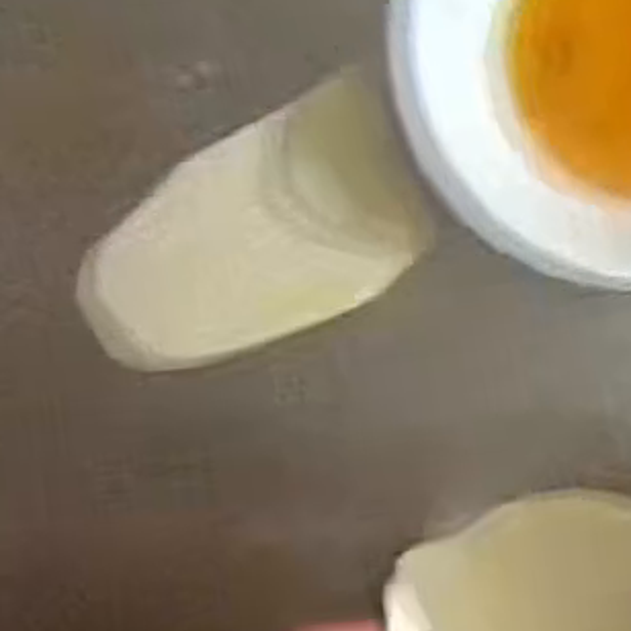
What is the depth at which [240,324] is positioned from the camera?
0.550 metres

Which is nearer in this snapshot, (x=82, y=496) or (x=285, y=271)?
(x=285, y=271)

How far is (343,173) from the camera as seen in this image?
55.5 cm

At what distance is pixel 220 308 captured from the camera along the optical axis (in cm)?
55.4

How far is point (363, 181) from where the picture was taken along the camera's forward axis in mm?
557

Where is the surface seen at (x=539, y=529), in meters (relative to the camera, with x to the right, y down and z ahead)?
(0.096, 0.092, 0.520)

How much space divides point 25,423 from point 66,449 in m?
0.040

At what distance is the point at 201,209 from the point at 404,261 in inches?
3.67

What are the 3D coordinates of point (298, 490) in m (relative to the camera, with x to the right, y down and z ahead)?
(-0.012, 0.124, 0.871)

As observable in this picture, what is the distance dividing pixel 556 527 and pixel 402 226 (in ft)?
0.497

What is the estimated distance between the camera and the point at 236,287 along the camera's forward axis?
553mm

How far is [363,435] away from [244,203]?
1.222ft

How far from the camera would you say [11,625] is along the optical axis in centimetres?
77.4

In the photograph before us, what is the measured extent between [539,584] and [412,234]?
16.7 cm

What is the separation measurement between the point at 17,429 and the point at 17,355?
45 mm

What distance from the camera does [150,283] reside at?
56.0cm

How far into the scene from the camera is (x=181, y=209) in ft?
1.843

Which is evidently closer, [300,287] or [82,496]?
[300,287]

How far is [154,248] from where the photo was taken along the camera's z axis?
1.840 feet

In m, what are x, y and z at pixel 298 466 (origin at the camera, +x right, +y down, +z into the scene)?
(-0.012, 0.106, 0.871)
